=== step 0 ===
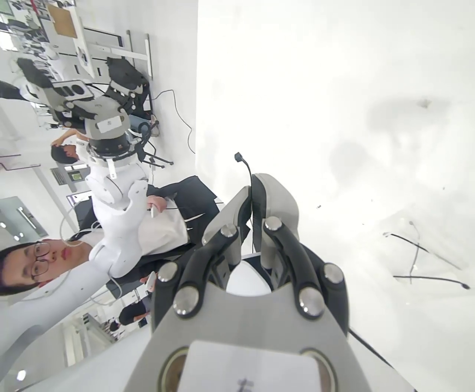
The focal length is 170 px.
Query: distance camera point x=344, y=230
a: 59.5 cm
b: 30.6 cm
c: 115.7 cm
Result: b
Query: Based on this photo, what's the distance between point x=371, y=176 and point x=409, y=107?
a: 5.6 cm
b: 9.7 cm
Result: b
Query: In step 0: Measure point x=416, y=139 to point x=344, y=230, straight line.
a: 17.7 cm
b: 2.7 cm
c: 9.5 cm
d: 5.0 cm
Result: a
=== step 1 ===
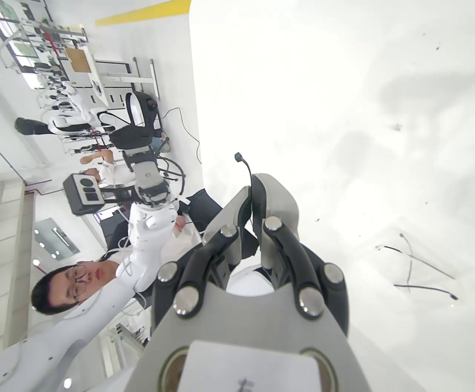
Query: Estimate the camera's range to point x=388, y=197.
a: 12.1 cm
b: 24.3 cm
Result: b
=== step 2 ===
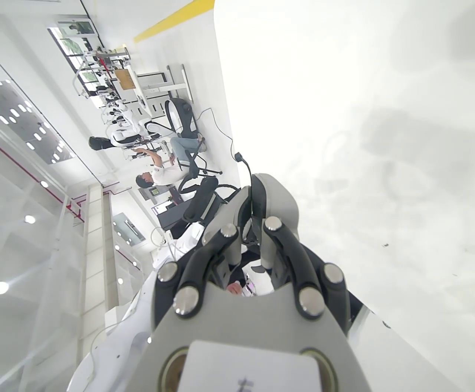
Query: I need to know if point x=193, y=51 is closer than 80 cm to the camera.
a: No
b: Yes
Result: a
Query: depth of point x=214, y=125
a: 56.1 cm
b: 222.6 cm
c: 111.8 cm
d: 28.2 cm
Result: b
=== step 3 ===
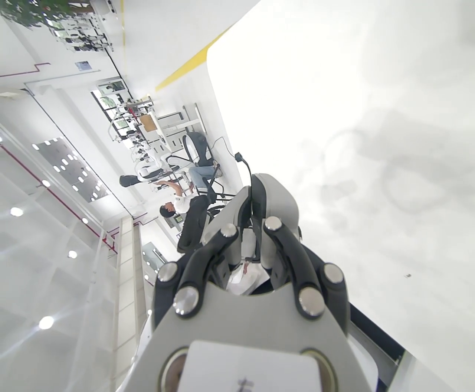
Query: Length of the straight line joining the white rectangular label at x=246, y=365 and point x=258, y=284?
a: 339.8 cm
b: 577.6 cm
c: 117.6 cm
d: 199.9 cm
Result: c
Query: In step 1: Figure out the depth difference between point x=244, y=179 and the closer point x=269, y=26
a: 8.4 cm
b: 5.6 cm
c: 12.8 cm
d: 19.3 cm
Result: d
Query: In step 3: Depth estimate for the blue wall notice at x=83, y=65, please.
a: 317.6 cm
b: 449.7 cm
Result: b
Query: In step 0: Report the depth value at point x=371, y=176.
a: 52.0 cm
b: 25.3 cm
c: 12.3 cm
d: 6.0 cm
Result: b
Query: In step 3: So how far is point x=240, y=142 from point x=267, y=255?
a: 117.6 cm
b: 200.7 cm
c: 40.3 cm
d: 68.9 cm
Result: c
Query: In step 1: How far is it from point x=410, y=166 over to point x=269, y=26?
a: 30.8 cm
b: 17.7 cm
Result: a
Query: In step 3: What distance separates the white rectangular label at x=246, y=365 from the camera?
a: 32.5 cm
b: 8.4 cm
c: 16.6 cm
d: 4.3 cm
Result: d
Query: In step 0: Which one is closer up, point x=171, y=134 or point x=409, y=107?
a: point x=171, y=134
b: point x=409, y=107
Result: b
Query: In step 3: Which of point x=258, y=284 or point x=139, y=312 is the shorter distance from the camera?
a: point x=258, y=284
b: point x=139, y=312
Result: a
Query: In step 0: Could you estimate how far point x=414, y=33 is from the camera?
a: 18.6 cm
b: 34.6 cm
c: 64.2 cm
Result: a
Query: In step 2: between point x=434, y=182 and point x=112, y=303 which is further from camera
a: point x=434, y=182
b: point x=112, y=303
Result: b
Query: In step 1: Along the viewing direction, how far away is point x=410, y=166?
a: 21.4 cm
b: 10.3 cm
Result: a
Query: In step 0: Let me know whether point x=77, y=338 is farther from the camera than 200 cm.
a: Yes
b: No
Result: a
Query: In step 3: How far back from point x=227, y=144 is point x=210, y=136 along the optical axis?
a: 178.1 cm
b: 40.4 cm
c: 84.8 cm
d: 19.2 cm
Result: b
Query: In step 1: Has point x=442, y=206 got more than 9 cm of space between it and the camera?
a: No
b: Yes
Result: b
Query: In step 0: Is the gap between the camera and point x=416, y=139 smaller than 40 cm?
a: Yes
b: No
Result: a
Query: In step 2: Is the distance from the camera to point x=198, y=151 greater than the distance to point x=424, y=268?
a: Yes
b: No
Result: a
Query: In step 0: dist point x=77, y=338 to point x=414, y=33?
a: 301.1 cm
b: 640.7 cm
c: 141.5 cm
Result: b
